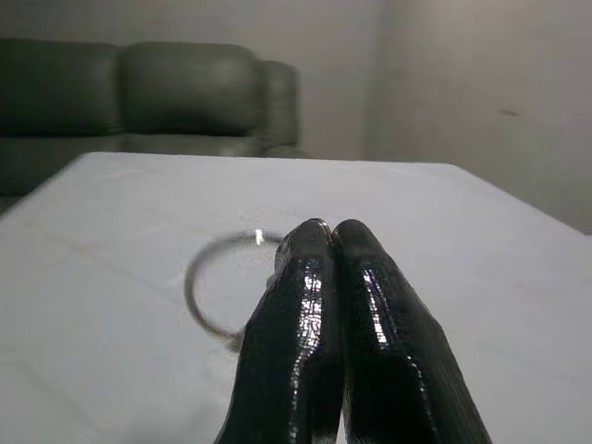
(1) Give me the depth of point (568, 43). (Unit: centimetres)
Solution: 77.6cm.
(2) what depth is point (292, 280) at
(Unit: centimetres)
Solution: 6.8cm.
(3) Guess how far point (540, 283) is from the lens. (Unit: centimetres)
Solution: 38.3cm.
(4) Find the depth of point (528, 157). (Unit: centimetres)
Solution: 82.4cm.
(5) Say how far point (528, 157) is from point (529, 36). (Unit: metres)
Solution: 0.267m.
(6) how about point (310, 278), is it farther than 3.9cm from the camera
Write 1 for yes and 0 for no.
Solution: 1
